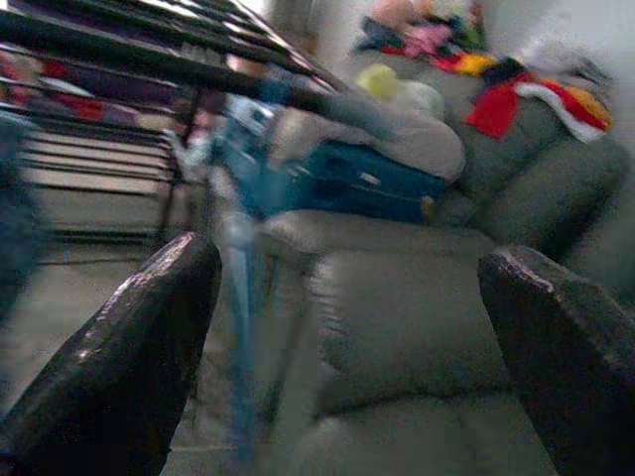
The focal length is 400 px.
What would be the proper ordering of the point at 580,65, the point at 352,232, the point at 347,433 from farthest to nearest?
the point at 580,65 > the point at 352,232 > the point at 347,433

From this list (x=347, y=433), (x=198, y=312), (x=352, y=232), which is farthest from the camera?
(x=352, y=232)

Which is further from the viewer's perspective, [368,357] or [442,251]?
[442,251]

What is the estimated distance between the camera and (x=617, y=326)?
2.48 inches

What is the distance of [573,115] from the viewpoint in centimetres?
99.1

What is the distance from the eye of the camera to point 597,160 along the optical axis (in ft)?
3.058

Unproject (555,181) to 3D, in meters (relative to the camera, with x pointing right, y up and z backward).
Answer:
(0.570, 0.125, -0.954)

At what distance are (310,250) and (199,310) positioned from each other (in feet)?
2.048

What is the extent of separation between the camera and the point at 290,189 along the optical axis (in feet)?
2.793

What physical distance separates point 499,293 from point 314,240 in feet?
2.096

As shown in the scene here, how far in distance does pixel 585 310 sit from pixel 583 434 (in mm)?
20

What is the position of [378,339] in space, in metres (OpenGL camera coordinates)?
(0.084, -0.150, -0.561)

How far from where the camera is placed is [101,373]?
5.5cm

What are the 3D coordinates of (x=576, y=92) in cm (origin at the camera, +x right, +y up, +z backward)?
(65.5, 35.9, -100.2)

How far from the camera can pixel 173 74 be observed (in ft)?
0.807

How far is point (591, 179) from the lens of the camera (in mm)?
927

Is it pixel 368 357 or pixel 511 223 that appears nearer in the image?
pixel 368 357

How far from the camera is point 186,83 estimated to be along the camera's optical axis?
25.5 cm

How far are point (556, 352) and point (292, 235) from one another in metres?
0.689

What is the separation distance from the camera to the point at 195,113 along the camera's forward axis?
3.518ft

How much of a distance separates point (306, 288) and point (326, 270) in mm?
90

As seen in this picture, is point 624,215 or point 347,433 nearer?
point 347,433

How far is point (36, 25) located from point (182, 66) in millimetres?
74
